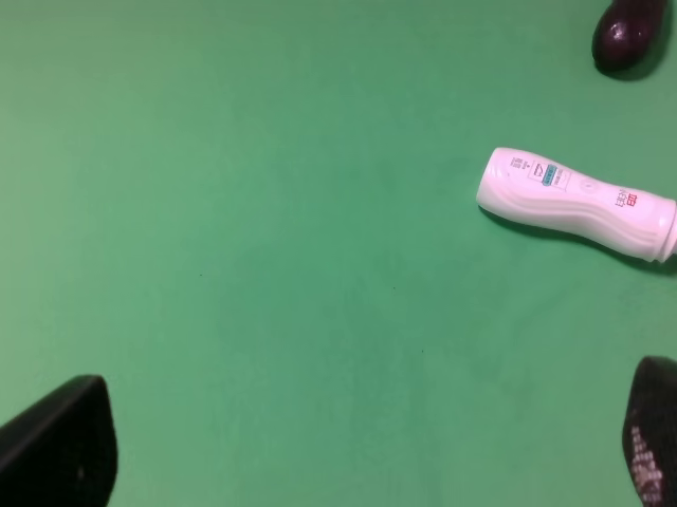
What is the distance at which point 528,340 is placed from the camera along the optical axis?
347mm

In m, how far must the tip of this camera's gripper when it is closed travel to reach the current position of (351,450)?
0.196

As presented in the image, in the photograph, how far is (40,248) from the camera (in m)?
0.367

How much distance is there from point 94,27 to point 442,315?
312mm

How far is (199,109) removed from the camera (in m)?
0.419

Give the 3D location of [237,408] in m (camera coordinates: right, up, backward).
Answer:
(-0.053, -0.075, -0.321)

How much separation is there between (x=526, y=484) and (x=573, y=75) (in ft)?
0.904

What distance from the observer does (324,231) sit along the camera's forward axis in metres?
0.379

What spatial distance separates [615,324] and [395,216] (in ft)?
0.448

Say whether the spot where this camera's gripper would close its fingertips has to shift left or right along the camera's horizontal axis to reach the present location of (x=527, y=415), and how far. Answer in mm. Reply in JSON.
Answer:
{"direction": "right", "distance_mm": 89}

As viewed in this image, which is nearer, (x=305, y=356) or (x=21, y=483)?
(x=21, y=483)

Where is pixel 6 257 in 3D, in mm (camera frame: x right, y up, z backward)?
(-189, 0, -363)

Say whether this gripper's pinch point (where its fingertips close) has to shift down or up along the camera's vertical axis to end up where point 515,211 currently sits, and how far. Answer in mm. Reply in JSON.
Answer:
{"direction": "up", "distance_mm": 56}

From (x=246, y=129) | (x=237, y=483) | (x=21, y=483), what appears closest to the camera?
(x=21, y=483)

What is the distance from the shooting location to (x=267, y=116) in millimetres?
417

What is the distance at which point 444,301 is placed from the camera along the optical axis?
0.358 meters

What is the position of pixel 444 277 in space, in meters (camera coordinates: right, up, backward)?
(0.058, -0.011, -0.366)

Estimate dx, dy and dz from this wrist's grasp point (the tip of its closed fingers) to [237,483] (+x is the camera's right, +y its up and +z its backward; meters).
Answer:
(-0.053, -0.074, -0.175)

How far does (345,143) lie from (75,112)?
17.3 centimetres

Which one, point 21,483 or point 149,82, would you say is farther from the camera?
point 149,82

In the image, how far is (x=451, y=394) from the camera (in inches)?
12.94

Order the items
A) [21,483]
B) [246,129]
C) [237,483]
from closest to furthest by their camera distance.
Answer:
[21,483], [237,483], [246,129]

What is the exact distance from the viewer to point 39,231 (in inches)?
14.63

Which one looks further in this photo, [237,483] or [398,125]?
[398,125]

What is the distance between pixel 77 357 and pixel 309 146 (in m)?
0.183

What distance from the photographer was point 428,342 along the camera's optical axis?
34.5 centimetres

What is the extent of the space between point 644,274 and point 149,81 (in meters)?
0.331
